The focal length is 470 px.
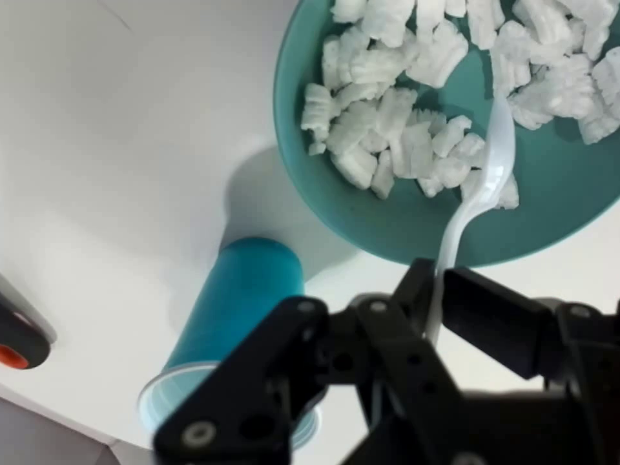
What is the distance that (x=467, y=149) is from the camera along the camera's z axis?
0.851 feet

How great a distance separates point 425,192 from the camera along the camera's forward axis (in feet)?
0.882

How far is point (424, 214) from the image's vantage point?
0.271m

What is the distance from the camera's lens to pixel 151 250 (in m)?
0.339

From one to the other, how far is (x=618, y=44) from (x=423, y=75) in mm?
90

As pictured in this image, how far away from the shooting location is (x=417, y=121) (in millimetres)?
252

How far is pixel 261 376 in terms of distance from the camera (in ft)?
0.314

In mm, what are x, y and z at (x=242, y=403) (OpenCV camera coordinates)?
(-12, 31, 88)

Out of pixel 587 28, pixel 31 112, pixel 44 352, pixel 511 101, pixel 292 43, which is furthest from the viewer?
pixel 44 352

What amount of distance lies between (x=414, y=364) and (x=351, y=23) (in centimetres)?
17.6

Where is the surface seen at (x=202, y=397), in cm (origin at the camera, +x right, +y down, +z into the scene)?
(-2.0, 3.1, 9.0)

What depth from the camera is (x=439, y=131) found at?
0.253m

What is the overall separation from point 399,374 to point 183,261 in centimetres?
27.8

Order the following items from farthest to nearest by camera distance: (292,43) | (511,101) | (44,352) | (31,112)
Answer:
(44,352), (31,112), (511,101), (292,43)

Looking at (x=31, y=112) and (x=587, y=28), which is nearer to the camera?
(x=587, y=28)

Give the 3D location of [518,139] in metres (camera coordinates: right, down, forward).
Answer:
(0.120, -0.054, 0.264)

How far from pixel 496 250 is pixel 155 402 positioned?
0.641ft

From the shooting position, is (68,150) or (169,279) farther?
(169,279)

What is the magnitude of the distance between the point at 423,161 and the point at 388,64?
5.9 centimetres

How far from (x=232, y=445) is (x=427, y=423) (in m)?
0.032

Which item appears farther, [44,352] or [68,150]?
[44,352]

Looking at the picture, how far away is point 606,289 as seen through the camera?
13.67 inches

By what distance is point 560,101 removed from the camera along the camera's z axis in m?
0.228
